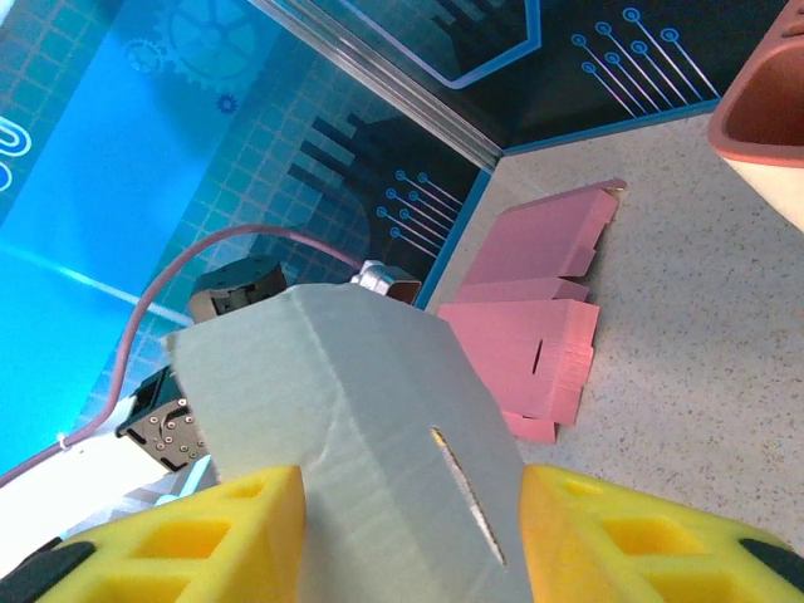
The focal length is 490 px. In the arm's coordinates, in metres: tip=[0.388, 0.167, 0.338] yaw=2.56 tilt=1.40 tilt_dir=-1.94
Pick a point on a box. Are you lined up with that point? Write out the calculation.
Box: pixel (339, 402)
Where the gripper would land, going straight down: (411, 489)
Offset right in the picture ≈ -0.005 m
Offset up in the picture ≈ 0.016 m
Picture right, in the arm's axes = (cos(yaw), sin(yaw)) = (cos(2.56), sin(2.56)) = (-0.836, 0.549)
Picture up, in the arm's axes = (-sin(yaw), cos(yaw)) = (-0.549, -0.836)
Move = offset right × picture right + offset up × picture up = -0.005 × (-0.836, 0.549) + 0.016 × (-0.549, -0.836) = (-0.005, -0.016) m
Goal = tip + move = (0.388, 0.167) + (-0.005, -0.016) = (0.383, 0.151) m
Length of the move = √((-0.005)² + (-0.016)²) = 0.017 m
Lined up (within 0.02 m)? 0.017 < 0.02, so yes
